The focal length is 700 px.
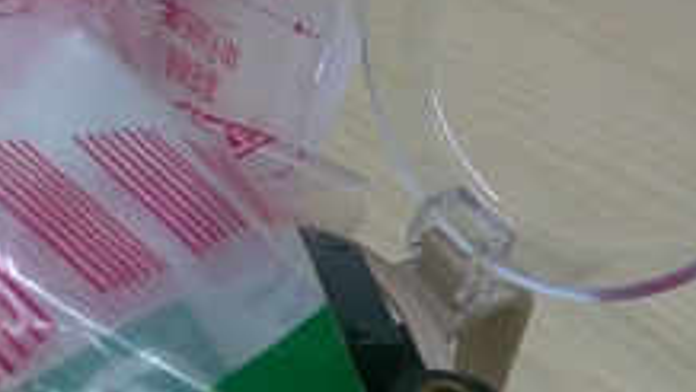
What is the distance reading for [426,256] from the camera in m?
0.14

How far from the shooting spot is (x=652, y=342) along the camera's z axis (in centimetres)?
24.6

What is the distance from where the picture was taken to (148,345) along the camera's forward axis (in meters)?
0.07

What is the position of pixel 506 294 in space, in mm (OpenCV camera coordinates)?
(30, 20, 142)

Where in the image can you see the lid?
(636, 65)

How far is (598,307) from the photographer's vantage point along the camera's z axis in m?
0.26

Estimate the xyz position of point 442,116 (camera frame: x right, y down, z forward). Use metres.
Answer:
(0.018, -0.015, 0.143)

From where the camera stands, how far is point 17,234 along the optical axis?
0.214 ft

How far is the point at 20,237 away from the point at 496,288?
0.312 ft

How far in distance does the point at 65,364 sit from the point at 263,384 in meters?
0.02

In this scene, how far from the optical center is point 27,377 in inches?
2.41

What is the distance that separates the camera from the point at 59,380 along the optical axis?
0.201ft

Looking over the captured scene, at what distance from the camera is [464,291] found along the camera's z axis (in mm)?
129

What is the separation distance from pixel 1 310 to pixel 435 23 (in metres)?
0.10
